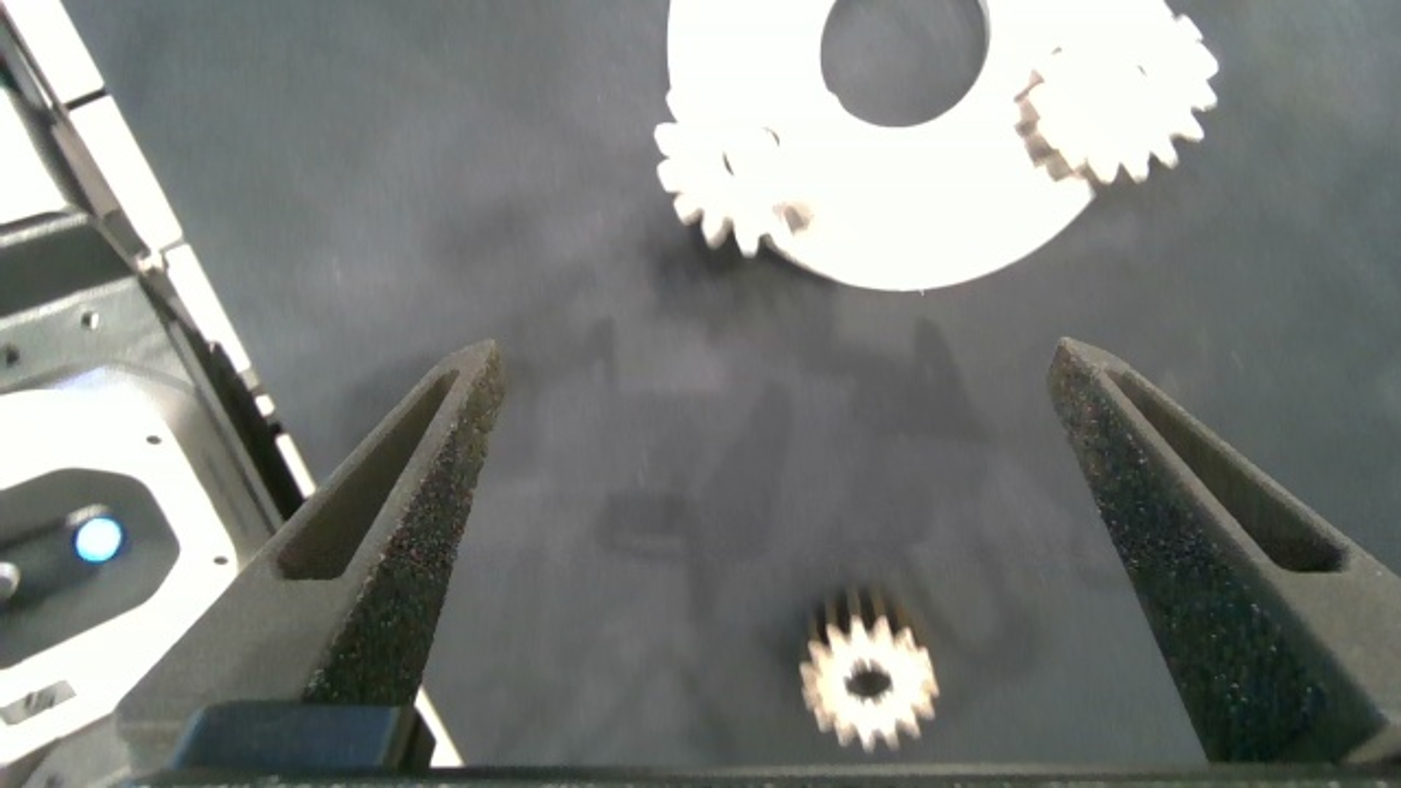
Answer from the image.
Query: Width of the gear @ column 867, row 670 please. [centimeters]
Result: The breadth of the gear @ column 867, row 670 is about 4.0 cm.
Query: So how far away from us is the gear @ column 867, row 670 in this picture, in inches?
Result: Looking through the camera, the gear @ column 867, row 670 is about 9.1 in away.
